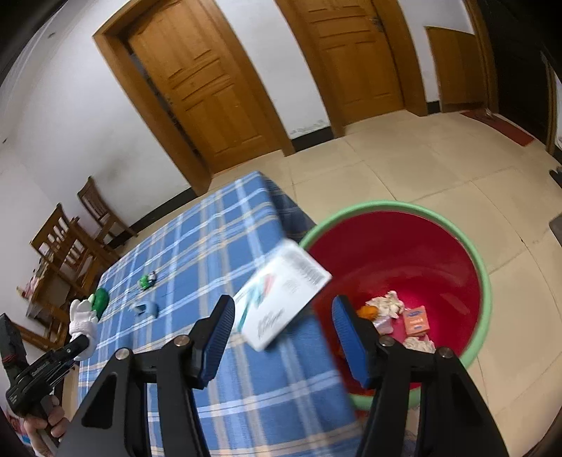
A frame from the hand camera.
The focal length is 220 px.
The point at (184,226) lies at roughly 16.0 inches from the camera.
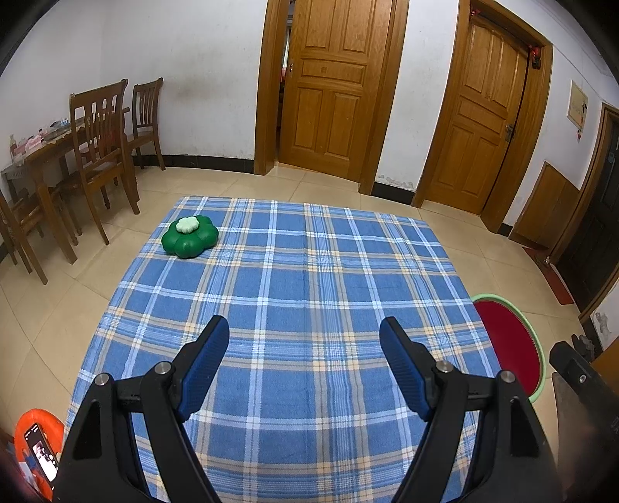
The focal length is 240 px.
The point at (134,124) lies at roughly 62.7 inches from the camera.
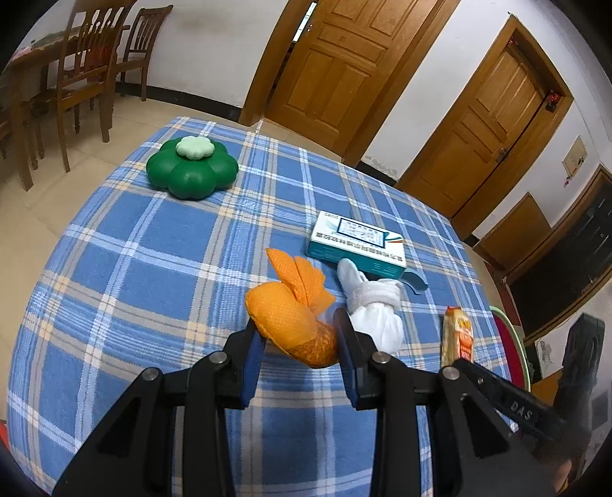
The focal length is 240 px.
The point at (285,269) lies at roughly 5.1 inches from the camera.
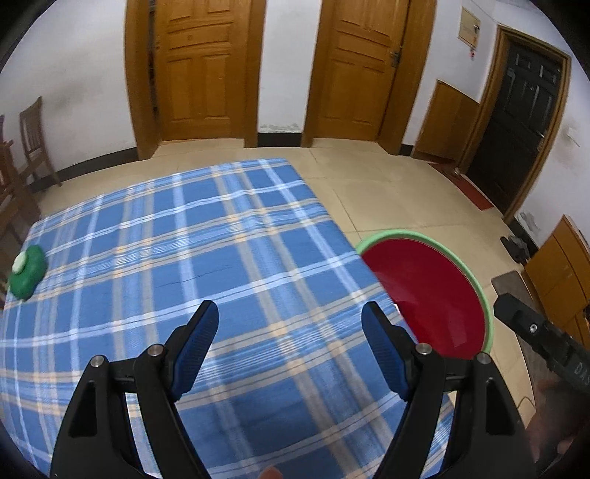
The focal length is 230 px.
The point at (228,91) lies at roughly 56.6 inches from the camera.
